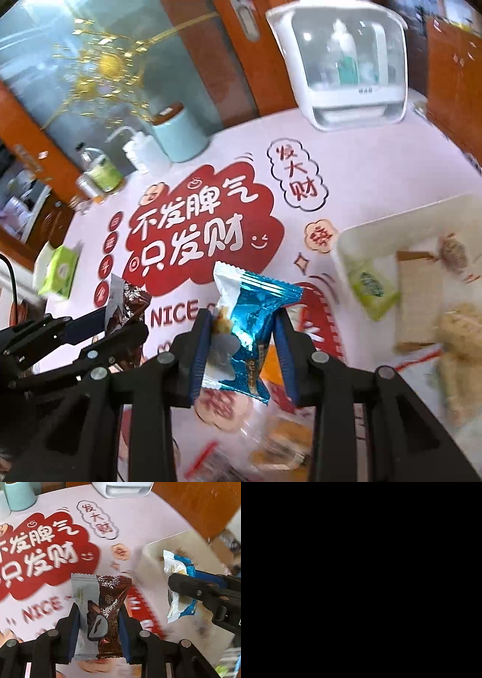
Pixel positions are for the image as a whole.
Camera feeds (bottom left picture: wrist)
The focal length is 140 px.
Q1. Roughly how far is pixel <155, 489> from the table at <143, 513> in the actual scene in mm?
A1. 1831

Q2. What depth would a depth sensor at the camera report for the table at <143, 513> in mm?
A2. 494

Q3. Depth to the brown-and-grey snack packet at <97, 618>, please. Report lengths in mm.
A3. 109

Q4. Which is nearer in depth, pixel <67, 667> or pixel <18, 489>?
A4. pixel <67, 667>

